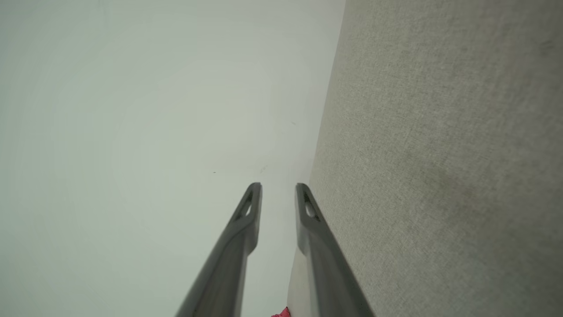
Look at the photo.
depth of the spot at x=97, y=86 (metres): 0.438
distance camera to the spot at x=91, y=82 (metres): 0.434
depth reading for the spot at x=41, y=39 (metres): 0.396
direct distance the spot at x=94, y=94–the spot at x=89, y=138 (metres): 0.109
